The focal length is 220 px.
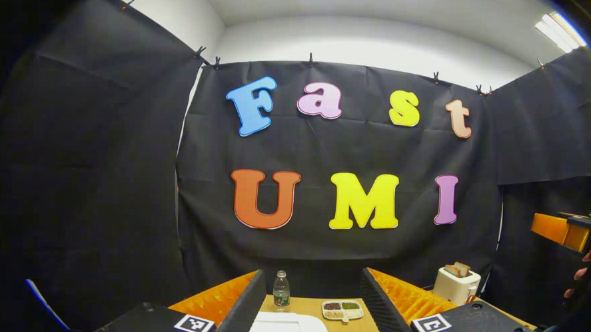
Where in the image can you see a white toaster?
(456, 283)

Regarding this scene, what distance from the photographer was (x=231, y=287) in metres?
0.11

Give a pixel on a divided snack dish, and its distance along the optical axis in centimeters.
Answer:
(342,310), 60.0 centimeters

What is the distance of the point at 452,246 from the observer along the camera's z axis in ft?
2.53

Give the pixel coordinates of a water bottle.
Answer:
[280, 291]

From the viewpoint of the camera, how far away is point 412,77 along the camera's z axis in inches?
39.88

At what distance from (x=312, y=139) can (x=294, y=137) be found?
0.281ft

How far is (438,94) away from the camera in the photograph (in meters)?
0.97

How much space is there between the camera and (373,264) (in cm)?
83.2

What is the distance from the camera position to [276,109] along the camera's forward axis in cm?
103.9

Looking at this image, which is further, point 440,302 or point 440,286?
point 440,286

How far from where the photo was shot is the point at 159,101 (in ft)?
2.66

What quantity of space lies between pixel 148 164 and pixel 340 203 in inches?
34.62

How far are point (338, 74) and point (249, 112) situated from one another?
0.53m

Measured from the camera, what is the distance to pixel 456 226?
0.80m

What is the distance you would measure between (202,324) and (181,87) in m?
1.18

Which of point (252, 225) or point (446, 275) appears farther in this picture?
point (252, 225)

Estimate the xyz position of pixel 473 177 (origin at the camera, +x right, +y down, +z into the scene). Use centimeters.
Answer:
(91.2, 4.7, 81.5)

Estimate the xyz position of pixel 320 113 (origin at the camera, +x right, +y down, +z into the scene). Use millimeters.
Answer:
(116, -294, 1010)

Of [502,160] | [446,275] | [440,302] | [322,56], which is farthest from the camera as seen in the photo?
[322,56]
